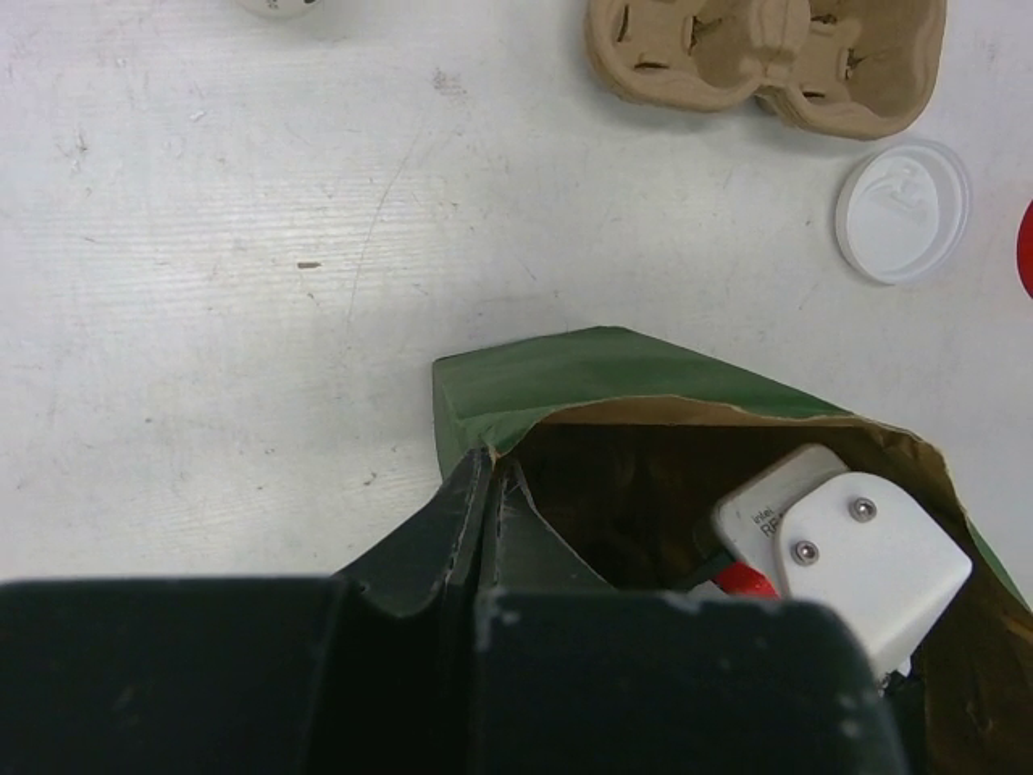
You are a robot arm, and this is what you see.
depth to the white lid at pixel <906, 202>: 42.7 cm
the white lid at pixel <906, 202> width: 9.7 cm
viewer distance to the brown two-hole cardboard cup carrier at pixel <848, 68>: 39.7 cm
